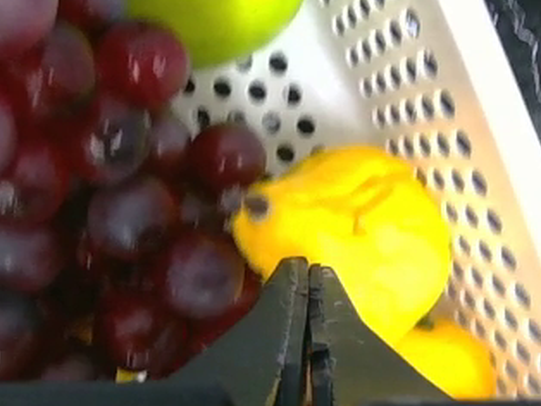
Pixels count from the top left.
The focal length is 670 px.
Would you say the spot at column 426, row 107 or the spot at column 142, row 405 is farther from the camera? the spot at column 426, row 107
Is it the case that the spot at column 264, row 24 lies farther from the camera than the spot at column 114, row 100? yes
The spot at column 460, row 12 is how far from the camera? 15.4 centimeters
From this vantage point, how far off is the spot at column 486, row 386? 21.2 centimeters
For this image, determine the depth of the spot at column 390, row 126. 21.7 centimeters
